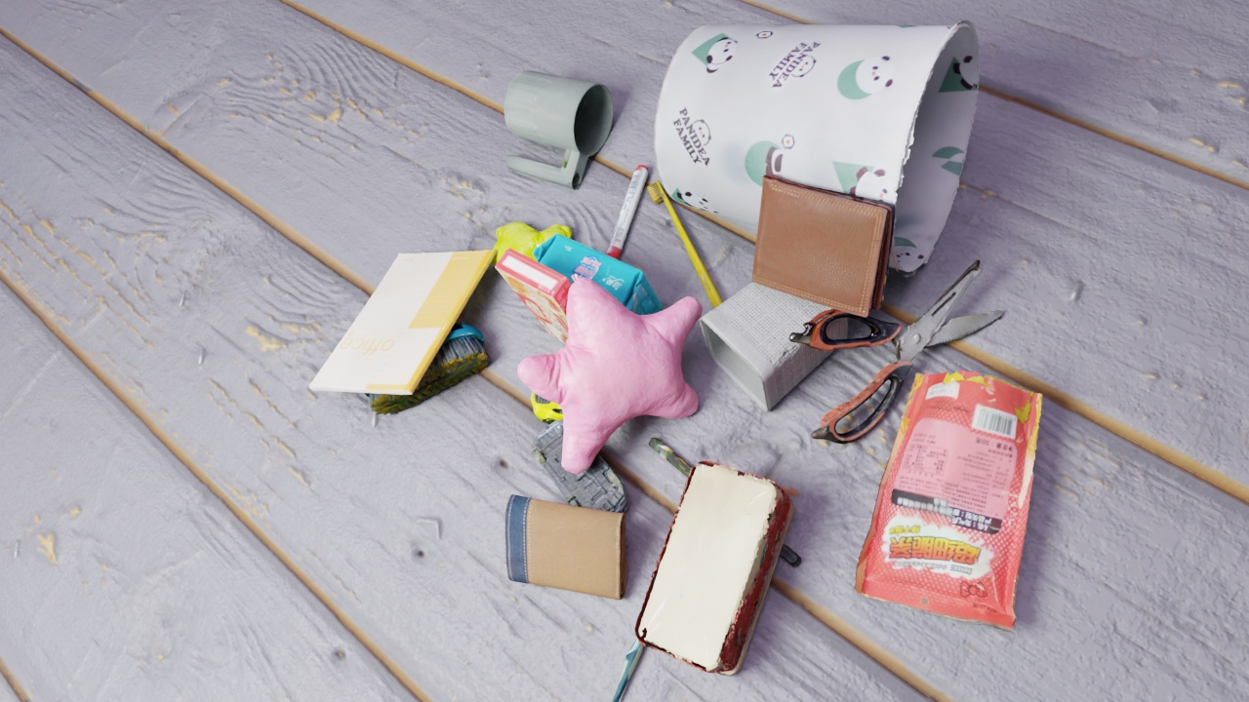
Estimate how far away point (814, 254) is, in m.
0.763
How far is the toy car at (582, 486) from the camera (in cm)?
87.6
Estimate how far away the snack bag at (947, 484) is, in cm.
76.6
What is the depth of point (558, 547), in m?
0.816
